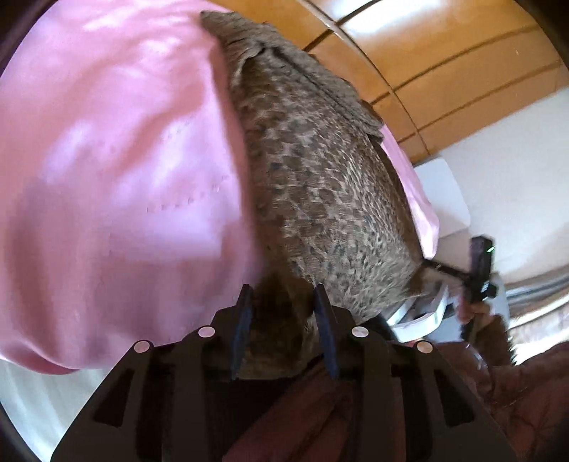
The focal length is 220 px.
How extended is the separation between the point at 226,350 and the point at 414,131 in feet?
3.853

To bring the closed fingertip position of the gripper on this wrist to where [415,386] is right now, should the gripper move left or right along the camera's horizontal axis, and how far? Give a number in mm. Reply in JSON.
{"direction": "right", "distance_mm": 44}

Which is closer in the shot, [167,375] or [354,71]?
[167,375]

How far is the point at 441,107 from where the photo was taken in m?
0.670

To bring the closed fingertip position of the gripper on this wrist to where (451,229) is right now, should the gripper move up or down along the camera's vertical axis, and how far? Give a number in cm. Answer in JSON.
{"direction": "up", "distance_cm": 9.6}

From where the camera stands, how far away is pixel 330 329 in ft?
0.281

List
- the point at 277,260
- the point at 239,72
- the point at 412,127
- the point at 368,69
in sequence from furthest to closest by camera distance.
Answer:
the point at 412,127
the point at 368,69
the point at 239,72
the point at 277,260

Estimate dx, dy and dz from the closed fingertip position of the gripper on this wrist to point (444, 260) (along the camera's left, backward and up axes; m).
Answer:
(-0.985, -0.962, -0.095)

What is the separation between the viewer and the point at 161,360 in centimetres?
6.3

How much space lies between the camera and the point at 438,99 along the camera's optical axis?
625mm

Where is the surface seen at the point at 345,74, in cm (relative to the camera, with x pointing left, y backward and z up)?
(-19.4, -54.0, 52.8)

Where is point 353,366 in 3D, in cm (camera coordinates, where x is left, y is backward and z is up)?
(-2.5, -6.7, -4.6)

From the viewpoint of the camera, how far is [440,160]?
3.385ft

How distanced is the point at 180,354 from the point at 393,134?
1127 mm

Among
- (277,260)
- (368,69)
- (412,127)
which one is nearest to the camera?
(277,260)

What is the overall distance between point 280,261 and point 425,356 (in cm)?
10.7

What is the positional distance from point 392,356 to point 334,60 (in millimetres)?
718

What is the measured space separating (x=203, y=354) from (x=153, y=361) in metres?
0.020

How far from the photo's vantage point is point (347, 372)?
66 mm

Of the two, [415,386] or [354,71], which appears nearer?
[415,386]

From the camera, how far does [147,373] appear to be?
53 mm

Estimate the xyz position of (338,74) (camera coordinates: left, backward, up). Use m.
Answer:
(-0.167, -0.537, 0.522)

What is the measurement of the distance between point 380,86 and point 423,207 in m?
0.469

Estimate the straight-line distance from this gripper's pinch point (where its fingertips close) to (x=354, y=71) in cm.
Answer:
73.1

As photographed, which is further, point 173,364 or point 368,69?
point 368,69

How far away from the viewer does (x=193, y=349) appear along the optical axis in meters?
0.069

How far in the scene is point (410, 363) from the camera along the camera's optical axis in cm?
6.3
